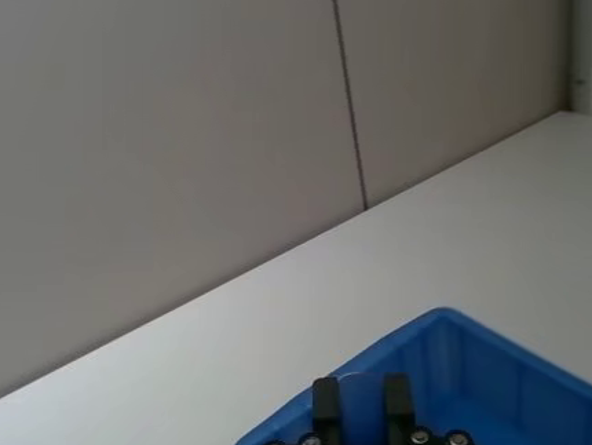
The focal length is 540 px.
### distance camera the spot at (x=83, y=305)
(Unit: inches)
19.6

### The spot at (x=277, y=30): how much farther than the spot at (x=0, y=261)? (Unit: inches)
3.2

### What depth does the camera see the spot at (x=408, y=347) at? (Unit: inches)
13.6

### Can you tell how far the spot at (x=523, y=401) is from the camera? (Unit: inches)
12.8

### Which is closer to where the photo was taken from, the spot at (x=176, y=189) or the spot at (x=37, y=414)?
spot at (x=37, y=414)

